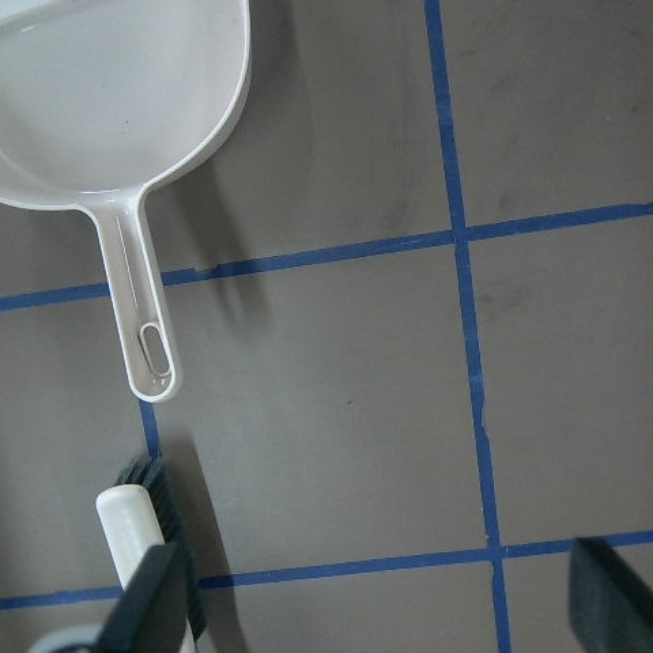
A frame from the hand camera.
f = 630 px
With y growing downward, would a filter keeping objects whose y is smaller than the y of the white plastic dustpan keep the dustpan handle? no
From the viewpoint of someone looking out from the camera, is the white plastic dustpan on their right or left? left
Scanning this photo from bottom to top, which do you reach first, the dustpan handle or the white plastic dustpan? the dustpan handle
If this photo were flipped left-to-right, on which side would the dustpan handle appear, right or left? right
